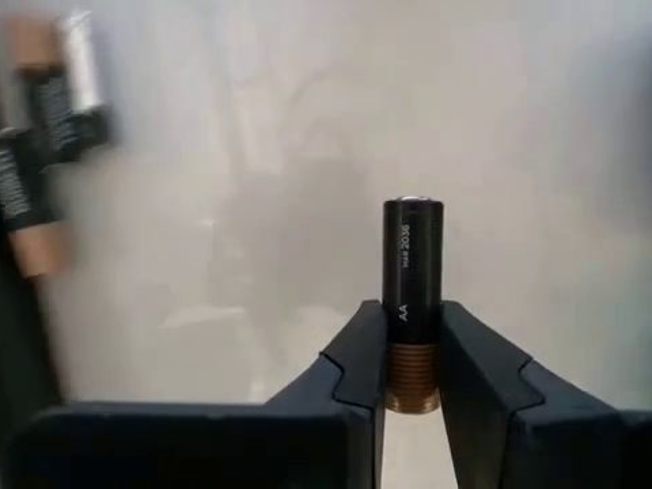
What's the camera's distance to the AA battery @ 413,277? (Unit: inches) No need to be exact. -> 4 inches
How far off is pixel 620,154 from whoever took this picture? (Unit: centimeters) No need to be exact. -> 17 centimeters
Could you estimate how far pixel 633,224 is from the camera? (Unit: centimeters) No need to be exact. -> 17 centimeters
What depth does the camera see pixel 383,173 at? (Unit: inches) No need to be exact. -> 7 inches
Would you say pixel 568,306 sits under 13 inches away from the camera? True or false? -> true
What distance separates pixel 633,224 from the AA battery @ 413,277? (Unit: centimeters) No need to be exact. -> 13 centimeters
